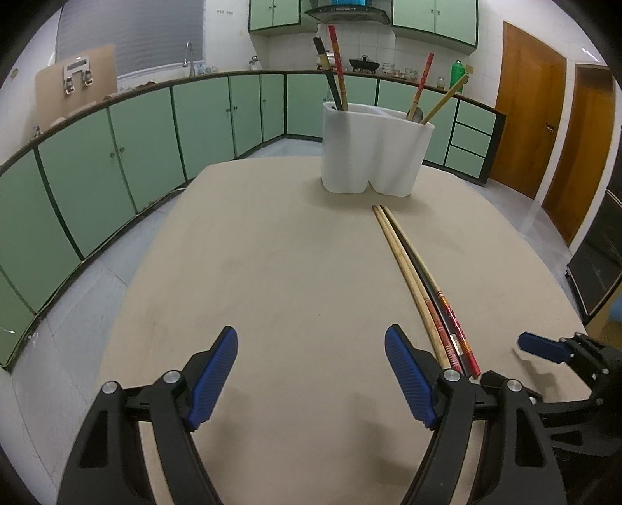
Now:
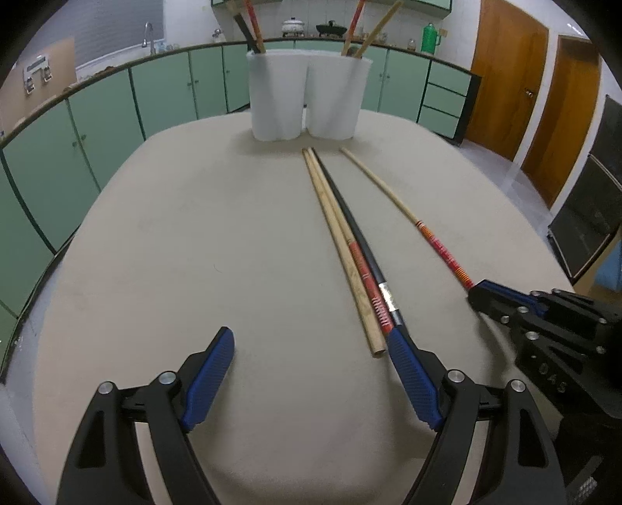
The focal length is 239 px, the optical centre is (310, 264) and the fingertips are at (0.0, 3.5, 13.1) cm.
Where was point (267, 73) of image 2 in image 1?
[346, 131]
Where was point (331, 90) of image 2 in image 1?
[398, 152]
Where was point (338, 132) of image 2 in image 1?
[399, 190]
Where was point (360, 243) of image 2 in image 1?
[434, 301]
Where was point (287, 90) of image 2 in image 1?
[361, 149]
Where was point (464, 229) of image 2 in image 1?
[503, 287]
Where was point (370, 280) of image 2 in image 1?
[443, 332]
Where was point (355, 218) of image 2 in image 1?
[427, 279]
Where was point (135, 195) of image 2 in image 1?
[214, 233]
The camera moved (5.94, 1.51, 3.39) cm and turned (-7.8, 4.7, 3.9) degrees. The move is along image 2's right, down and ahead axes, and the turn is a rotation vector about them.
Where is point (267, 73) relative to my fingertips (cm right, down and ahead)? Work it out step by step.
Match in image 1: (346, 131)
Lens distortion: too large to triangulate
Estimated depth ≈ 19.6 cm
Right of the camera ≈ -4.7 cm
Down from the camera ≈ -21.0 cm
Offset = (right, down, depth) − fingertips = (-4.7, -21.0, 19.6) − (0.0, 3.5, 13.1) = (-4.7, -24.5, 6.5) cm
Would the fingertips close on that exact spot? no
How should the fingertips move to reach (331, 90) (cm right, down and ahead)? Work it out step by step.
Match in image 1: (398, 152)
Lens distortion: too large to triangulate
Estimated depth ≈ 23.0 cm
Right of the camera ≈ 2.6 cm
Down from the camera ≈ -20.9 cm
Offset = (right, down, depth) − fingertips = (2.6, -20.9, 23.0) − (0.0, 3.5, 13.1) = (2.6, -24.4, 9.9) cm
Would the fingertips close on that exact spot? no
